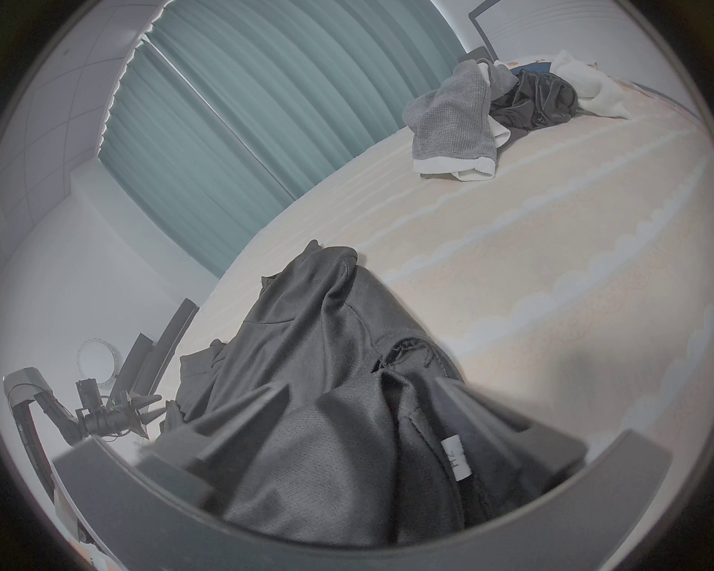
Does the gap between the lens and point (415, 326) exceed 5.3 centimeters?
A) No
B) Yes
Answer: B)
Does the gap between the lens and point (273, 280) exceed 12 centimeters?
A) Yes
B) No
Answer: A)
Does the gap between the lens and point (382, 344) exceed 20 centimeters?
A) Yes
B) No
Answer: B)
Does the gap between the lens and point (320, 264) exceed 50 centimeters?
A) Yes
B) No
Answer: B)
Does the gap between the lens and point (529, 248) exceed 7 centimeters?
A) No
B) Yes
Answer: B)
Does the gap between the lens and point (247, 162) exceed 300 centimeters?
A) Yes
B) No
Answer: B)
